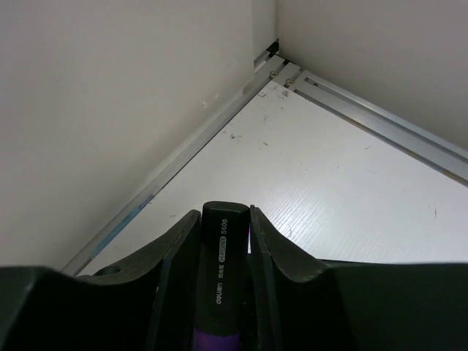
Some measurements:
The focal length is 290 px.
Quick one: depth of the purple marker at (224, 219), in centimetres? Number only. 14
